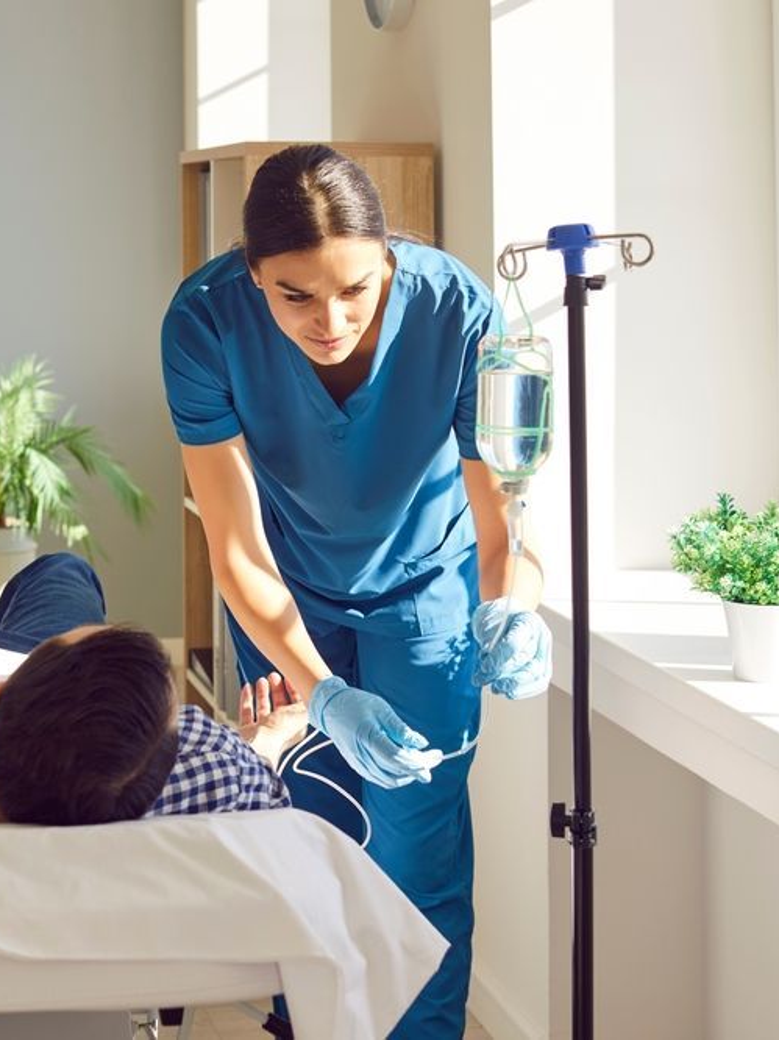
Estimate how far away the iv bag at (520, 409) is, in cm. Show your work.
Endpoints: (515, 334), (514, 484)
Real size ≈ 14.5 cm
Size in the image = √((515 − 514)² + (484 − 334)²) = 150 px
Focal length ≈ 1700 px
Distance = focal length × real size / size in the image = 1700 × 14.5 / 150 = 164.3 cm
